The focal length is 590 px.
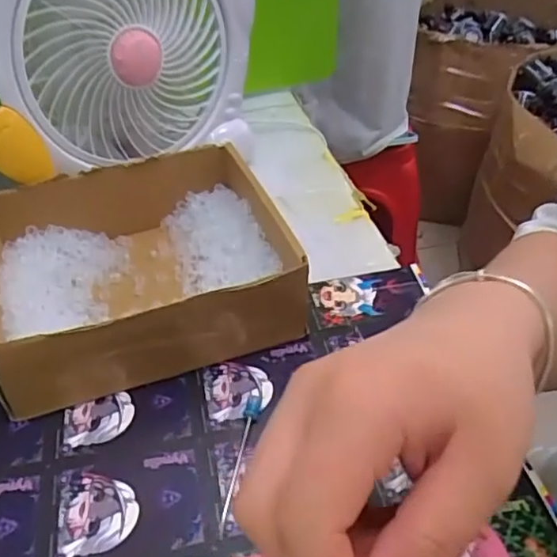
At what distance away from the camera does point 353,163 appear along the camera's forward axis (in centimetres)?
107.9

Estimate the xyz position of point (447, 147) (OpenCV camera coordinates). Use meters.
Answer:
(0.407, -0.318, 1.458)

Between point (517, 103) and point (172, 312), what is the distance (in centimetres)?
104.6

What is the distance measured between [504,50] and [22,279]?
1304 millimetres

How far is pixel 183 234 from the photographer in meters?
0.497

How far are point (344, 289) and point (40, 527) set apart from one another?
261 millimetres

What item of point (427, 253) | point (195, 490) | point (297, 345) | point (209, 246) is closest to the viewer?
point (195, 490)

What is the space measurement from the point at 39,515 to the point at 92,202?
24.4cm

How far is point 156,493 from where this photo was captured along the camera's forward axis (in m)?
0.346

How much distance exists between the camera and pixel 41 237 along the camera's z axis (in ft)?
1.522

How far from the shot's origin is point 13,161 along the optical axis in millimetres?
444

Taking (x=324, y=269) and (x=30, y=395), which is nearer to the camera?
(x=30, y=395)

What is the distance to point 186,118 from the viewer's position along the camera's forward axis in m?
0.527

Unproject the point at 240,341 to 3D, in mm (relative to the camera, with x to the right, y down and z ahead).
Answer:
(-27, 43, 412)

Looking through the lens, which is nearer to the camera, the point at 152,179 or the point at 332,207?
the point at 152,179

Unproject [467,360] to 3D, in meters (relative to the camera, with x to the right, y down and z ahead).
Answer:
(0.061, 0.026, 0.199)

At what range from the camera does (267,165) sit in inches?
22.18

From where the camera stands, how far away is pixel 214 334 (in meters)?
0.395

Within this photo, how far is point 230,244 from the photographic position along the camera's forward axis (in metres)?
0.459

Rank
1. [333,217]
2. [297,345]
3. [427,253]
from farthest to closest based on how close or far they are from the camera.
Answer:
1. [427,253]
2. [333,217]
3. [297,345]

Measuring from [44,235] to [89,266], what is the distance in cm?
4.4

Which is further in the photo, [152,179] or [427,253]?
[427,253]

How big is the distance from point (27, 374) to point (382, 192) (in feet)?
2.958
